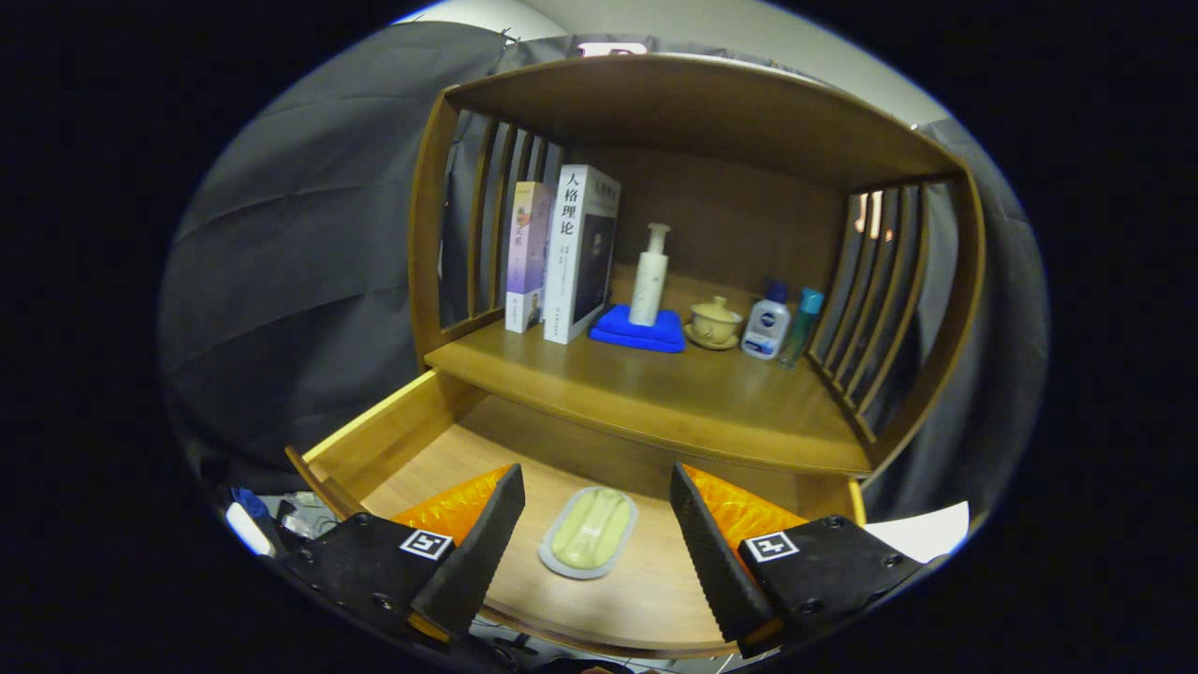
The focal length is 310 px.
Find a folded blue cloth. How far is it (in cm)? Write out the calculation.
Position in the image: (639, 329)
Edge pixels: (596, 322), (682, 333)
Span in the image = √((682 − 596)² + (333 − 322)²) = 87 px
Real span ≈ 12.3 cm
Depth = focal length × real span / span in the image = 310 × 12.3 / 87 = 43.8 cm
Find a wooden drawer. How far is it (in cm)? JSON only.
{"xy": [393, 441], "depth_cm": 25.5}
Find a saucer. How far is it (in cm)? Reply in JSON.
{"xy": [723, 345], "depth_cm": 43.4}
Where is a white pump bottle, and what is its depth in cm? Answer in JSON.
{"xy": [650, 276], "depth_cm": 43.9}
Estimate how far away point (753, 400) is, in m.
0.321
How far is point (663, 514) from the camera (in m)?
0.277
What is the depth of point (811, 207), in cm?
38.4
